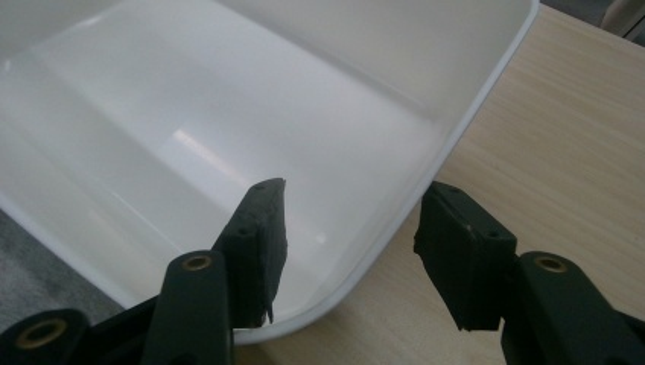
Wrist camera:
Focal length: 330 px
Between point [452, 198] and point [55, 92], which is at greater depth? Tell me briefly.
Farther: point [55, 92]

At what distance from the camera does point [517, 96] appear in m? Round it. Tell me briefly.
Looks like 0.26 m.

how far is it point [222, 15] to point [55, 92]
(in m) Round it. Tell me briefly.
Close to 0.13 m.

Depth reading at point [298, 28] in m? Round it. Answer in a sentence.
The depth is 0.25 m.

Next, the distance between point [517, 96] and point [533, 76]. (in m) Round it. Tell me briefly.
Approximately 0.03 m.

